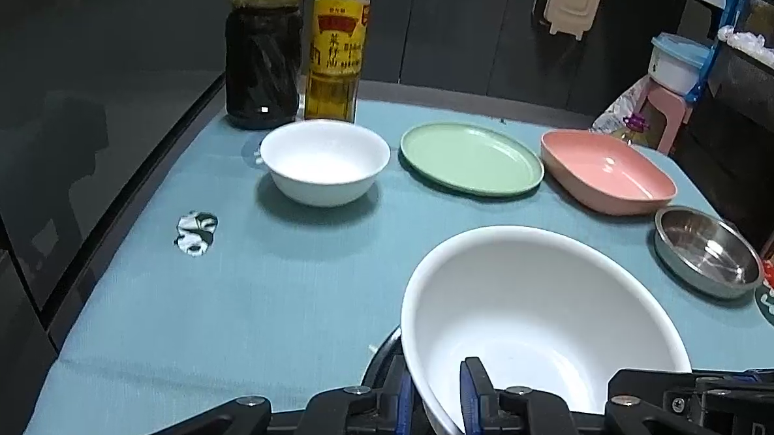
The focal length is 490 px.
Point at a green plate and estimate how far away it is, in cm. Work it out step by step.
Location: (466, 158)
Endpoints: (401, 141), (542, 177)
Size in the image = √((542 − 401)² + (177 − 141)²) = 146 px
Actual size ≈ 14.5 cm
Depth = focal length × actual size / size in the image = 490 × 14.5 / 146 = 48.7 cm
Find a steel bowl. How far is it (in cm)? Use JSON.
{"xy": [695, 243], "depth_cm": 44.3}
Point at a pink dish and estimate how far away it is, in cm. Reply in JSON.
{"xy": [604, 172], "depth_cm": 52.3}
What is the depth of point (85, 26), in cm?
34.6
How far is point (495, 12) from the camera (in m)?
1.602
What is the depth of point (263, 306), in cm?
29.4
